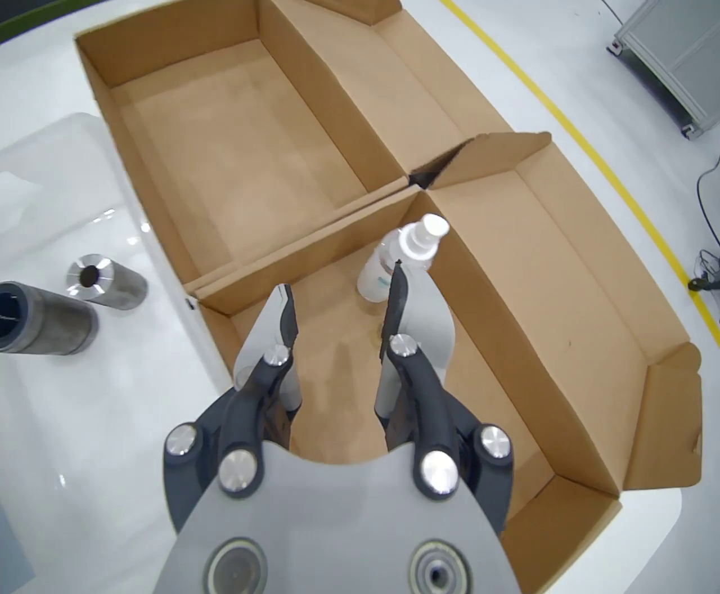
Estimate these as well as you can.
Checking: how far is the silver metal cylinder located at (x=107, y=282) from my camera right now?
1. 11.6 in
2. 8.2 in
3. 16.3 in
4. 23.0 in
2.
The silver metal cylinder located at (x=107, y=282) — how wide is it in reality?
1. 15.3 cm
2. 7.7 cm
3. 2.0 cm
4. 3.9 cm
4.
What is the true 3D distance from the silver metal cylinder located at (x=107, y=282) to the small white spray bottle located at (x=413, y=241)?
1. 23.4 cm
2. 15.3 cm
1.
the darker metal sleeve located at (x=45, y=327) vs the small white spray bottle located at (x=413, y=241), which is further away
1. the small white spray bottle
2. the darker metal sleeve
2.
